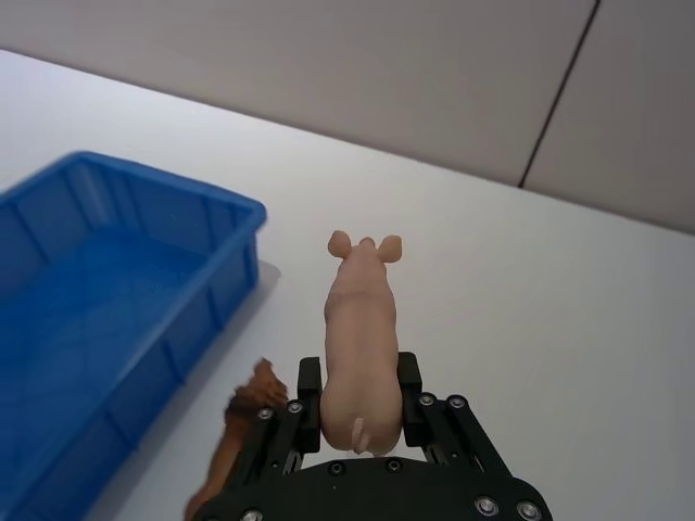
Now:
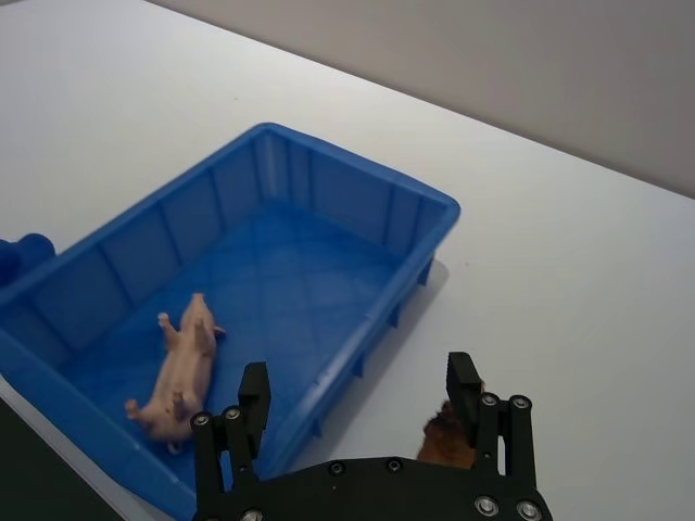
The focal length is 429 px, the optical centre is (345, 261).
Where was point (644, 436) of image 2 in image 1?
[450, 390]
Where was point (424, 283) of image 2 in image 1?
[253, 286]
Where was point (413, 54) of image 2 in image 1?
[248, 78]
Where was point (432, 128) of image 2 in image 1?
[273, 144]
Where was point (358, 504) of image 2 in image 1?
on the gripper
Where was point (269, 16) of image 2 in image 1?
[108, 52]
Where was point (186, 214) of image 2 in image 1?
out of view
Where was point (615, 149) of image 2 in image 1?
[434, 146]
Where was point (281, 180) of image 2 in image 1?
[108, 207]
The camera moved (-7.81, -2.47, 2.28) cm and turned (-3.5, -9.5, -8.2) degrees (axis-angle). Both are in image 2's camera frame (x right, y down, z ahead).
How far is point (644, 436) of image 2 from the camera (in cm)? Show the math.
Same point in image 1: (450, 390)
Lens distortion: small
With the camera's turn undone = (450, 390) rotated by (3.5, 9.5, 8.2) degrees = (508, 387)
Shift in x = 508 - 644 = -136 px
Pixels from centre = 508 - 345 = 163 px
Depth = (focal length * move right - pixels from centre * move ahead) / shift = (429 * (-7.81) - 163 * 2.28) / (-136) = (-3350.49 - 371.64) / (-136) = -3722.13 / (-136) = 27.4 cm
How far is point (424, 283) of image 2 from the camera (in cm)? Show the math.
Same point in image 1: (253, 286)
Lens distortion: small
With the camera's turn undone = (253, 286) rotated by (3.5, 9.5, 8.2) degrees = (325, 251)
Shift in x = 325 - 424 = -99 px
Pixels from centre = 325 - 345 = -20 px
Depth = (focal length * move right - pixels from centre * move ahead) / shift = (429 * (-7.81) - (-20) * 2.28) / (-99) = (-3350.49 - (-45.6)) / (-99) = -3304.89 / (-99) = 33.4 cm
